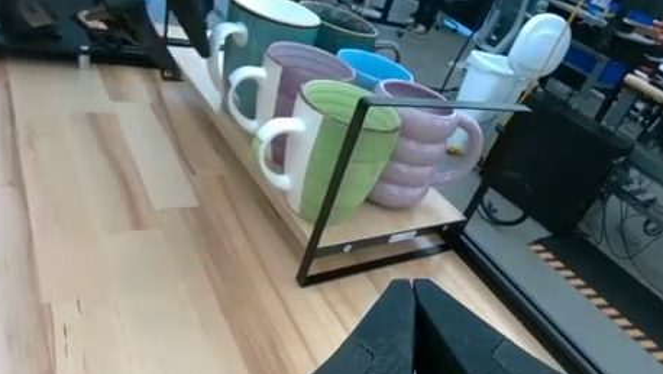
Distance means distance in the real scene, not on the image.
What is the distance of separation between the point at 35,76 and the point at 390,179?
17.18 inches

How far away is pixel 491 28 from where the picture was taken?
325.5cm

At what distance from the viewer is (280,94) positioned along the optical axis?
42.9 centimetres

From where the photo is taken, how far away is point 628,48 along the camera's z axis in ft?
8.33

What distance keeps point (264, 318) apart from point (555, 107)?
253.2cm

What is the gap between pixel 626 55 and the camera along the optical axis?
256.4 cm

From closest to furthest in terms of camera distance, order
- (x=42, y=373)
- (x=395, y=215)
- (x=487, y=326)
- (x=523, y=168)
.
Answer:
(x=487, y=326), (x=42, y=373), (x=395, y=215), (x=523, y=168)

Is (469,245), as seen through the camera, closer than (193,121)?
Yes

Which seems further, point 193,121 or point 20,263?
point 193,121

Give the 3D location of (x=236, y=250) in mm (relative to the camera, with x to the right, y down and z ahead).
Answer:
(-84, 57, 427)

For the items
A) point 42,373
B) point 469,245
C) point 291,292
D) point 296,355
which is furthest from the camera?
point 469,245

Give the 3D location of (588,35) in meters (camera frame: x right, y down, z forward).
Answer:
(1.489, -0.876, 2.620)

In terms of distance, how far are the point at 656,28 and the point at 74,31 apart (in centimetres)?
295.6

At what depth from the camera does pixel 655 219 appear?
2.46 metres

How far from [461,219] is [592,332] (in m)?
1.72

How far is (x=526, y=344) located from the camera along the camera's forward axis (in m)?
0.43

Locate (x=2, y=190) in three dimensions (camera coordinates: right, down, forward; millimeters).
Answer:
(-271, 4, 409)

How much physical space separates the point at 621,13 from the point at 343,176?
279.8 centimetres

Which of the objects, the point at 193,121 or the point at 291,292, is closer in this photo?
the point at 291,292

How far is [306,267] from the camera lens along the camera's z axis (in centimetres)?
40.1

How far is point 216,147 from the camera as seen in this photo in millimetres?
562

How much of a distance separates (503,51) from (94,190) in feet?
9.79

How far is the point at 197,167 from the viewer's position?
51.7 cm
